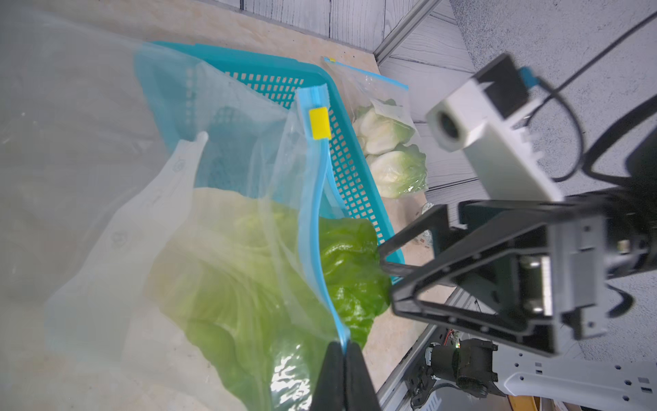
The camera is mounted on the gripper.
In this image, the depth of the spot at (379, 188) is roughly 46.8 cm.
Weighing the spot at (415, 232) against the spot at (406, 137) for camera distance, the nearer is the spot at (415, 232).
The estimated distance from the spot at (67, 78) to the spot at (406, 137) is 51.2 cm.
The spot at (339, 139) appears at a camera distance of 37.6 cm.
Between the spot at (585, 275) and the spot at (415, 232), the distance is 9.4 cm.
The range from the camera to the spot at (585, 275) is 10.3 cm.
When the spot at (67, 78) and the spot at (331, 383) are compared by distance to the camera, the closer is the spot at (331, 383).
